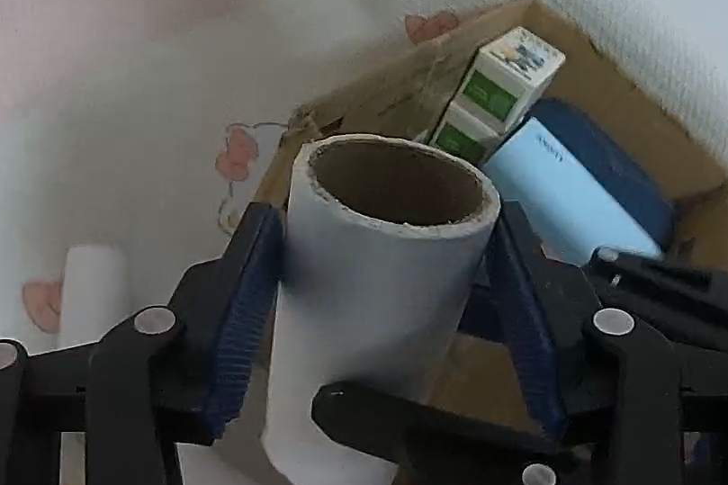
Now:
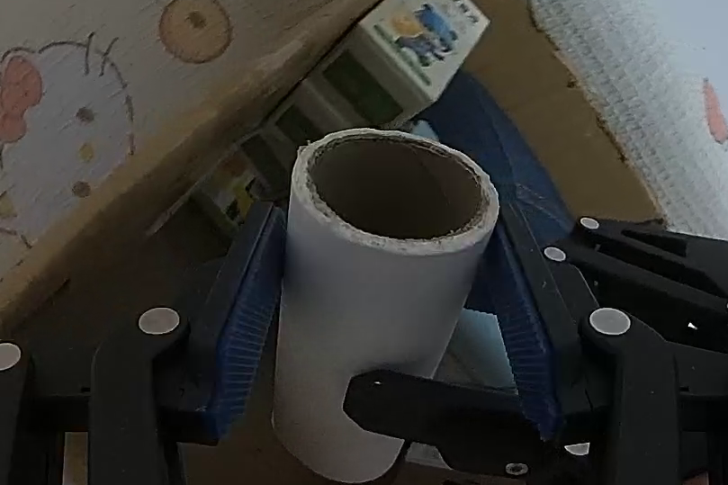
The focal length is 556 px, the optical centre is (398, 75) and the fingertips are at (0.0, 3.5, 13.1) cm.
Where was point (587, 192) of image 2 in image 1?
[670, 171]
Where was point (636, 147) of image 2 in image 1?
[695, 126]
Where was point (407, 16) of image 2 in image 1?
[509, 49]
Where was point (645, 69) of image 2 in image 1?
[687, 69]
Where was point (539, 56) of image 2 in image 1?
[606, 74]
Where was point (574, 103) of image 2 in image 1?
[640, 102]
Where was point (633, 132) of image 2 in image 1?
[689, 115]
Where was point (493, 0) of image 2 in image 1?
[566, 42]
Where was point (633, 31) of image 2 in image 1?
[669, 45]
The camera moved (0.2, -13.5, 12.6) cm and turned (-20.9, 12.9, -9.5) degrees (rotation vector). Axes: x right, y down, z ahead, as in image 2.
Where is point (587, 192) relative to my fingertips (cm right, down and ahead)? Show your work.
Same point in image 1: (670, 171)
Lens distortion: significant, but it mostly cancels in the depth
Without the rotation = (670, 171) rotated by (20.9, -12.9, 9.5) degrees = (525, -3)
Parallax in y = -3 − 192 = -195 px
Pixels from centre = -3 − 75 = -78 px
Depth = (focal length × move down − pixels from centre × move ahead) ÷ parallax = (556 × (-13.5) − (-78) × 12.6) ÷ (-195) = (-7506 − (-982.8)) ÷ (-195) = -6523.2 ÷ (-195) = 33.5 cm
Right of the camera ≈ 12.1 cm
Down from the camera ≈ 7.5 cm
From the fingertips = (right, down, depth) − fingertips = (12.1, 7.5, 33.5) − (0.0, 3.5, 13.1) = (12.1, 4.0, 20.4) cm
Between the fingers? no
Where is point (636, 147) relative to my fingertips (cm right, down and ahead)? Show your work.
Same point in image 1: (695, 126)
Lens distortion: significant, but it mostly cancels in the depth
Without the rotation = (695, 126) rotated by (20.9, -12.9, 9.5) degrees = (558, -40)
Parallax in y = -40 − 147 = -187 px
Pixels from centre = -40 − 75 = -115 px
Depth = (focal length × move down − pixels from centre × move ahead) ÷ parallax = (556 × (-13.5) − (-115) × 12.6) ÷ (-187) = (-7506 − (-1449)) ÷ (-187) = -6057 ÷ (-187) = 32.4 cm
Right of the camera ≈ 15.0 cm
Down from the camera ≈ 4.5 cm
From the fingertips = (right, down, depth) − fingertips = (15.0, 4.5, 32.4) − (0.0, 3.5, 13.1) = (15.0, 1.0, 19.3) cm
Between the fingers? no
